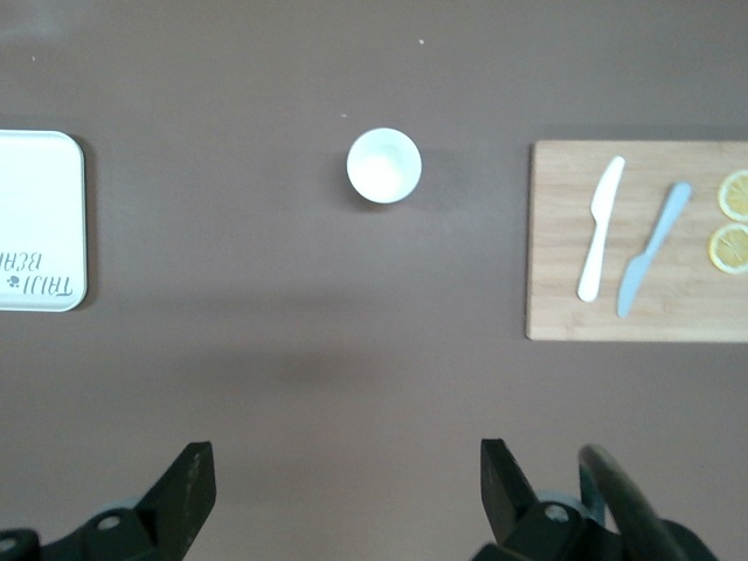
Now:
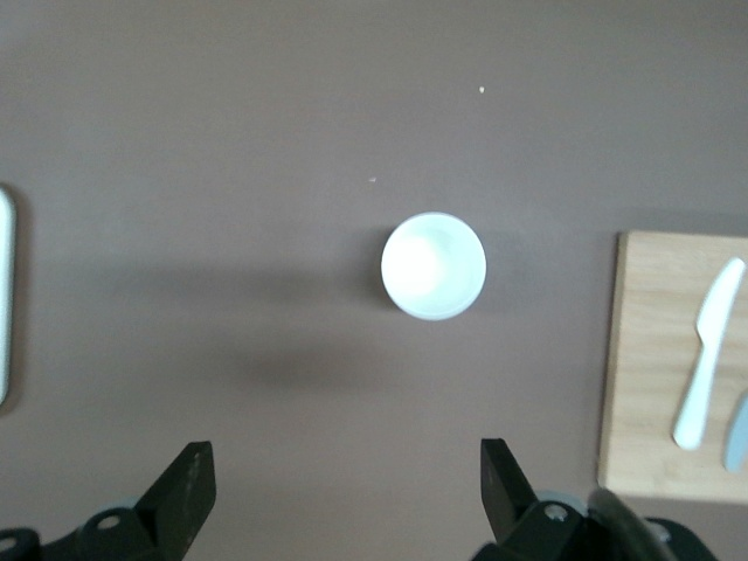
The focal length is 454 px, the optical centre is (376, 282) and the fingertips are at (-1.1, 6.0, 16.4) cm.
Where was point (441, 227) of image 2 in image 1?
[391, 142]
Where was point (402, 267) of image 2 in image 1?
[363, 171]
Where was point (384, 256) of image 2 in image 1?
[348, 163]
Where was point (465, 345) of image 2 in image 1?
[419, 236]
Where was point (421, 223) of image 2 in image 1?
[374, 138]
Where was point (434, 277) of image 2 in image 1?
[386, 178]
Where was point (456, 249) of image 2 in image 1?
[404, 159]
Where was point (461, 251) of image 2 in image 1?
[406, 160]
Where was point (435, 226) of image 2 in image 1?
[386, 140]
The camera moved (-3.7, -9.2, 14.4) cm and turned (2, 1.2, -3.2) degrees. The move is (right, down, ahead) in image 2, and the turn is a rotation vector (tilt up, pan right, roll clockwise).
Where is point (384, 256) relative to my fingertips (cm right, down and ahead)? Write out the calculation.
In image 1: (348, 163)
Lens distortion: small
Without the rotation = (348, 163) rotated by (-2, -1.2, 3.2) degrees = (345, 178)
Disparity in y = 178 - 256 = -78 px
Pixels from centre = 178 - 282 = -104 px
Depth = (focal length * move down - pixels from centre * move ahead) / disparity = (454 * (-9.2) - (-104) * 14.4) / (-78) = (-4176.8 - (-1497.6)) / (-78) = -2679.2 / (-78) = 34.3 cm
Right of the camera = (x - centre x) * depth / focal length = (384 - 376) * 34.3 / 454 = 0.6 cm
Down from the camera = (y - centre y) * depth / focal length = (256 - 282) * 34.3 / 454 = -2.0 cm
From the fingertips = (right, down, depth) - fingertips = (0.6, -2.0, 34.3) - (-1.1, 6.0, 16.4) = (1.7, -8.0, 17.9) cm
Between the fingers? no
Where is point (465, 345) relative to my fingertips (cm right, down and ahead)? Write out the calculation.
In image 1: (419, 236)
Lens distortion: small
Without the rotation = (419, 236) rotated by (-2, -1.2, 3.2) degrees = (411, 254)
Disparity in y = 254 - 345 = -91 px
Pixels from centre = 254 - 282 = -28 px
Depth = (focal length * move down - pixels from centre * move ahead) / disparity = (454 * (-9.2) - (-28) * 14.4) / (-91) = (-4176.8 - (-403.2)) / (-91) = -3773.6 / (-91) = 41.5 cm
Right of the camera = (x - centre x) * depth / focal length = (465 - 376) * 41.5 / 454 = 8.1 cm
Down from the camera = (y - centre y) * depth / focal length = (345 - 282) * 41.5 / 454 = 5.8 cm
From the fingertips = (right, down, depth) - fingertips = (8.1, 5.8, 41.5) - (-1.1, 6.0, 16.4) = (9.2, -0.2, 25.1) cm
Between the fingers? no
